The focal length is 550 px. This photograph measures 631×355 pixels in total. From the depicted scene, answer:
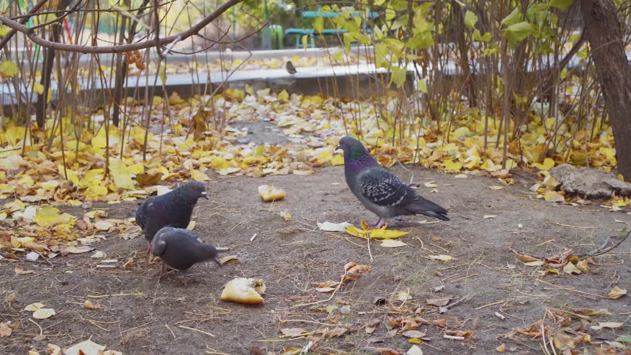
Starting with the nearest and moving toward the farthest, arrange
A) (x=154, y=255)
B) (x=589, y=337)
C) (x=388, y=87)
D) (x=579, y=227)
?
(x=589, y=337) < (x=154, y=255) < (x=579, y=227) < (x=388, y=87)

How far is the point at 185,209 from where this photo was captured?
268cm

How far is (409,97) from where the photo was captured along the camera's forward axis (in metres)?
4.77

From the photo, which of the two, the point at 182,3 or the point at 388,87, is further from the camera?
the point at 182,3

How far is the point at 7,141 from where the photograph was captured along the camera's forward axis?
14.4ft

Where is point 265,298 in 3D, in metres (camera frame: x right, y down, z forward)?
(-0.21, 0.50, 2.28)

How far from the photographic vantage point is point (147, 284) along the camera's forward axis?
241 cm

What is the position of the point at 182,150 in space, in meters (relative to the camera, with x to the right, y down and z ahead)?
(-1.09, -0.22, 4.52)

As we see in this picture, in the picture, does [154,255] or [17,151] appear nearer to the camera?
[154,255]

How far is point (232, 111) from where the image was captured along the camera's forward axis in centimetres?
608

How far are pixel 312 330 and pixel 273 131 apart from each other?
3570mm

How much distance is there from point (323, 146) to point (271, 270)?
2.38m

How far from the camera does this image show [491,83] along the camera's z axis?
4.16 meters

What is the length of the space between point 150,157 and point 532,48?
3.16 metres

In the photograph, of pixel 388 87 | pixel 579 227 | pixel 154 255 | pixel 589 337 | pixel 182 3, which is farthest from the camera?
pixel 182 3

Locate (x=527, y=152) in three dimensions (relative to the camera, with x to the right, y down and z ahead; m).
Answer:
(1.59, -0.19, 4.15)

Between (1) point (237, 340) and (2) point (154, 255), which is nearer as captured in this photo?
(1) point (237, 340)

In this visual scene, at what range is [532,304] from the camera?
7.00 ft

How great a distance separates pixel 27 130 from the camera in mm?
4305

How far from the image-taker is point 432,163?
412cm

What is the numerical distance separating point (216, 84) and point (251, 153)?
6.65ft

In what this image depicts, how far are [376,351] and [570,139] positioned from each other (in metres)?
3.08

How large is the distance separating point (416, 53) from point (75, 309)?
11.5 feet
